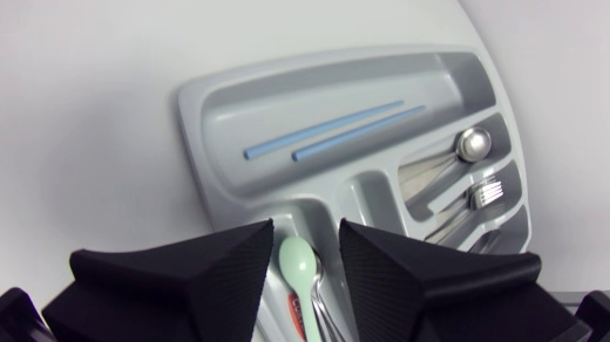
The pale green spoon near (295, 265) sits 0.172 m from the camera.
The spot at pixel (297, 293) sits 0.175 m from the camera.
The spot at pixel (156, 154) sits 0.163 m from the camera.
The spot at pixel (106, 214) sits 0.141 m from the camera.
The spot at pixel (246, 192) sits 0.173 m from the camera.
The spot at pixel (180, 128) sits 0.172 m from the camera.
